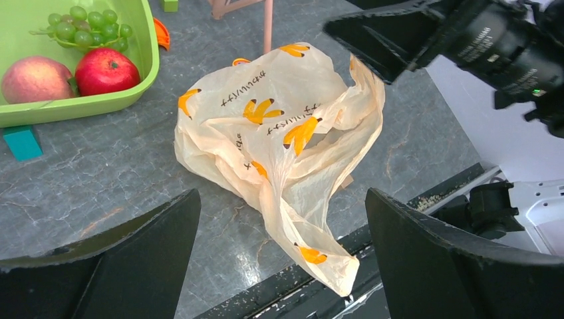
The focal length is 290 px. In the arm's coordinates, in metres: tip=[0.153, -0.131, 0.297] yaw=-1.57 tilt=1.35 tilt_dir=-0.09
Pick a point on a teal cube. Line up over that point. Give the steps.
Teal cube: at (20, 139)
Spot straight below the gripper: (202, 260)
Offset right in the image ~ -0.235 m
Offset up in the image ~ 0.126 m
Image right, in the arm's axes = (cos(yaw), sin(yaw)) = (cos(-1.57), sin(-1.57)) = (0.001, -1.000)
Image up, in the arm's axes = (-sin(yaw), cos(yaw)) = (1.000, 0.001)
Move = offset right * image right + offset up * image up = -0.235 * (0.001, -1.000) + 0.126 * (1.000, 0.001) = (0.126, 0.235) m
Goal = tip + move = (0.153, -0.131) + (0.126, 0.235) = (0.279, 0.104) m
Distance to move = sqrt(0.126**2 + 0.235**2) = 0.267 m
Already lined up (within 0.02 m)? 0.267 >= 0.02, so no
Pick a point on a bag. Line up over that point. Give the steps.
Bag: at (275, 104)
Spot straight below the gripper: (202, 260)
Offset right in the image ~ 0.064 m
Offset up in the image ~ 0.209 m
Image right, in the arm's axes = (cos(yaw), sin(yaw)) = (cos(-1.57), sin(-1.57)) = (0.001, -1.000)
Image up, in the arm's axes = (-sin(yaw), cos(yaw)) = (1.000, 0.001)
Move = offset right * image right + offset up * image up = 0.064 * (0.001, -1.000) + 0.209 * (1.000, 0.001) = (0.209, -0.064) m
Goal = tip + move = (0.153, -0.131) + (0.209, -0.064) = (0.362, -0.195) m
Distance to move = sqrt(0.209**2 + (-0.064)**2) = 0.219 m
Already lined up (within 0.02 m)? 0.219 >= 0.02, so no
